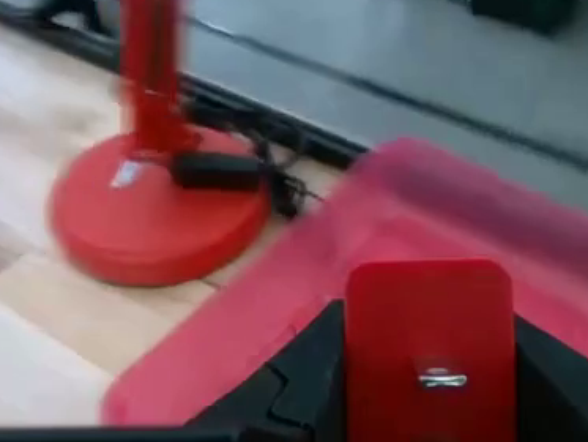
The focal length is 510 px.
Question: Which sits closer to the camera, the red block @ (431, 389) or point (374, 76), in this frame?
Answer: red block @ (431, 389)

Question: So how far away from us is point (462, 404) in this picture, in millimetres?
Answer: 78

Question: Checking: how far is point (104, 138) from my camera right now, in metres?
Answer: 0.463

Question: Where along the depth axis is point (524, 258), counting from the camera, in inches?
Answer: 13.5

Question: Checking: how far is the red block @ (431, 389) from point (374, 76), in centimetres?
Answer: 232.3

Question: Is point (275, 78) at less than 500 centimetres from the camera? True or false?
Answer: True

